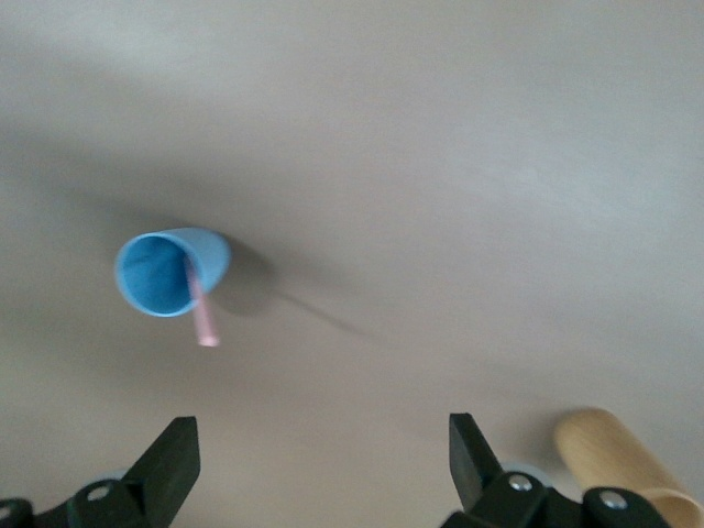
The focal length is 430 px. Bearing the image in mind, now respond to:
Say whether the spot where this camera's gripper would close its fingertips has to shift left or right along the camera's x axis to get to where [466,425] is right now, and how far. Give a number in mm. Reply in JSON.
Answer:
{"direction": "right", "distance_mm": 47}

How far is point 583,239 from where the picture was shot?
1.445 feet

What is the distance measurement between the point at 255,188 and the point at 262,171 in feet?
0.07

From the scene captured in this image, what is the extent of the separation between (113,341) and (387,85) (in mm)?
423

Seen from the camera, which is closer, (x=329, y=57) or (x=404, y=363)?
(x=329, y=57)

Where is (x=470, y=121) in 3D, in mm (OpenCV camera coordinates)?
(114, -143, 420)

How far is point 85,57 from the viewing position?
427mm

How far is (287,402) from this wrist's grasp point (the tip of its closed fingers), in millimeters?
366

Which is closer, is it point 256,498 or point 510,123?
point 510,123

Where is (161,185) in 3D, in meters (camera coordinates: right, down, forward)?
(-0.207, -0.086, 0.453)

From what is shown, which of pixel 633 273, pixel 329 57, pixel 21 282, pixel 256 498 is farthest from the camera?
pixel 256 498

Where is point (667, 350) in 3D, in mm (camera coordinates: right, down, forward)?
(343, 93, 463)

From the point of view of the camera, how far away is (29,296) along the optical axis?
491mm

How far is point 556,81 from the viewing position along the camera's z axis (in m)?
0.41

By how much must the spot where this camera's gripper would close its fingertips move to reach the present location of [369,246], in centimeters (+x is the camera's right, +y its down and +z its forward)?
(2.6, -8.0, 29.3)

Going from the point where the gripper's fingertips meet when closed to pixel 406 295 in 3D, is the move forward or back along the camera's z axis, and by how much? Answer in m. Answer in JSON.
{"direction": "forward", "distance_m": 0.303}

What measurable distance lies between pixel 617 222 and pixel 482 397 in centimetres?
23.9

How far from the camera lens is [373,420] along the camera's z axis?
50.7 cm

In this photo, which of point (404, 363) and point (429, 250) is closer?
point (429, 250)

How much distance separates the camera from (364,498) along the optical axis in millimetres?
536

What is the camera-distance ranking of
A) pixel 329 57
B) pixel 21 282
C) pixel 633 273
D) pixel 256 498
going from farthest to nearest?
1. pixel 256 498
2. pixel 21 282
3. pixel 633 273
4. pixel 329 57

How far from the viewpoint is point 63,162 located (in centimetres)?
45.3

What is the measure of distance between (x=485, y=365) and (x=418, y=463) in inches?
5.96

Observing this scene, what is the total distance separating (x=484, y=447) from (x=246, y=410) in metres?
0.44

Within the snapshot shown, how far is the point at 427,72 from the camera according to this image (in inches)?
16.21

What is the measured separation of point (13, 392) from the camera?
52.4 centimetres

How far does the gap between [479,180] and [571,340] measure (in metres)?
0.21
